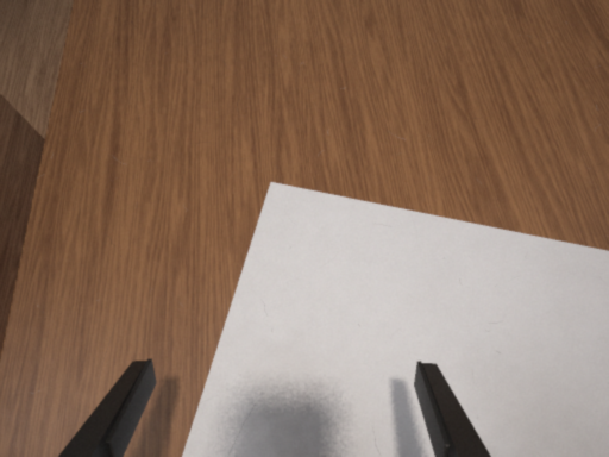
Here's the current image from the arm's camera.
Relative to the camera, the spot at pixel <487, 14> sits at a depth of 33.9 cm.
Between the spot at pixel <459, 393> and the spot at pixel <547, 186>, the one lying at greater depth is the spot at pixel <547, 186>.
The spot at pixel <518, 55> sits 32.0 cm from the camera.
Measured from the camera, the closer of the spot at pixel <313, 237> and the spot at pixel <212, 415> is the spot at pixel <212, 415>.
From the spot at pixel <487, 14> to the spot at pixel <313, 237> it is 24.4 cm.
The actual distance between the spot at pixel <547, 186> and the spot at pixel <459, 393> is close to 14.8 cm.
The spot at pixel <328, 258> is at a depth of 25.4 cm.
